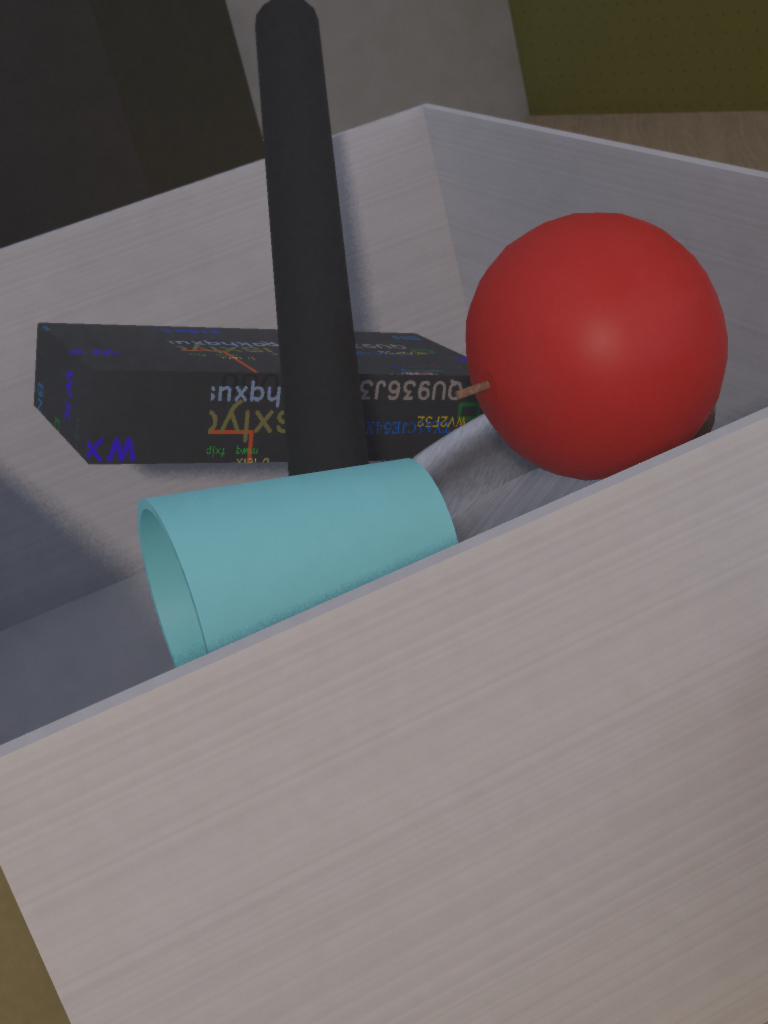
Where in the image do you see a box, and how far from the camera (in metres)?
(229, 392), 0.556 metres

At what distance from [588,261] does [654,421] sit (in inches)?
1.90

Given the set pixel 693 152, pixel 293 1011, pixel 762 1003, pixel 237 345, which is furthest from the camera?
pixel 693 152

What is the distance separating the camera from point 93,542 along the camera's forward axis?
702mm

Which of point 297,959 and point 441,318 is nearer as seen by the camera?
point 297,959

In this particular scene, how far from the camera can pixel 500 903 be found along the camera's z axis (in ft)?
1.131

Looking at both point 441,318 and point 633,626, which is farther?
point 441,318

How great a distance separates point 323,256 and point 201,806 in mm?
242

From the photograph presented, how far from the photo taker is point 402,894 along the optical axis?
33.2 cm

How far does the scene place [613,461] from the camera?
16.87 inches

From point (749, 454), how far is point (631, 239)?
4.26 inches

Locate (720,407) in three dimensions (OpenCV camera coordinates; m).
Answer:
(0.127, -0.039, 0.563)

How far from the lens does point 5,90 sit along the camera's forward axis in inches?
68.46

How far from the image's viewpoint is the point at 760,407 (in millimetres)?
538

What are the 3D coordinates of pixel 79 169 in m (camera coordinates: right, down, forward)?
(-0.362, -0.407, 1.774)

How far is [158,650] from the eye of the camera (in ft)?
2.120

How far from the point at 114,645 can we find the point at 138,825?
369 mm

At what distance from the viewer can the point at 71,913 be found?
0.298 metres
